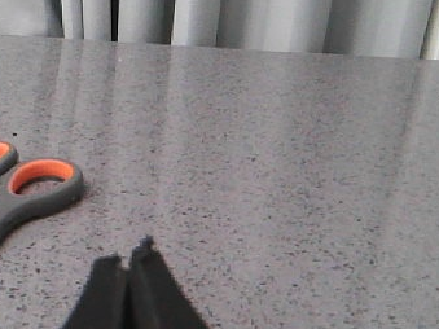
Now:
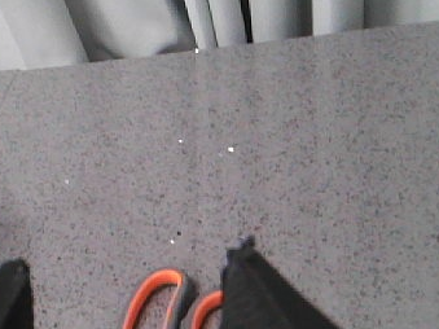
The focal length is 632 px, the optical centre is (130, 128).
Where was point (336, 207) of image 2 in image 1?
[168, 134]
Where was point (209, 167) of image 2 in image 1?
[56, 101]
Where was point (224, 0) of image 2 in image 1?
out of view
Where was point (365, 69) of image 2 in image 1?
[211, 67]
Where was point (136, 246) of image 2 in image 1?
out of view
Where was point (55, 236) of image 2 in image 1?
out of view
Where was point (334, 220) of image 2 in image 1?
[165, 141]
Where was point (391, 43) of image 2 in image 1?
[236, 57]
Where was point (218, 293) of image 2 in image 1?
[43, 162]
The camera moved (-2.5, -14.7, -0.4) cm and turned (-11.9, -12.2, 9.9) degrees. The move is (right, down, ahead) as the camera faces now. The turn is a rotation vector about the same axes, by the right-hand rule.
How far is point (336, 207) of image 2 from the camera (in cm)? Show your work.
Same point in image 1: (168, 134)
Lens distortion: small
Without the rotation = (168, 134) rotated by (11.9, 12.2, -9.9) degrees = (298, -20)
Disparity in y = -20 - 207 = -227 px
Pixels from centre = -20 - 128 = -148 px
Depth = (focal length × move down - pixels from centre × move ahead) / disparity = (632 × (-14.7) - (-148) × (-0.4)) / (-227) = (-9290.4 - 59.2) / (-227) = -9349.6 / (-227) = 41.2 cm
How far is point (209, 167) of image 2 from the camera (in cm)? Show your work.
Same point in image 1: (56, 101)
Lens distortion: small
Without the rotation = (56, 101) rotated by (11.9, 12.2, -9.9) degrees = (175, -31)
Disparity in y = -31 - 167 = -198 px
Pixels from centre = -31 - 128 = -159 px
Depth = (focal length × move down - pixels from centre × move ahead) / disparity = (632 × (-14.7) - (-159) × (-0.4)) / (-198) = (-9290.4 - 63.6) / (-198) = -9354 / (-198) = 47.2 cm
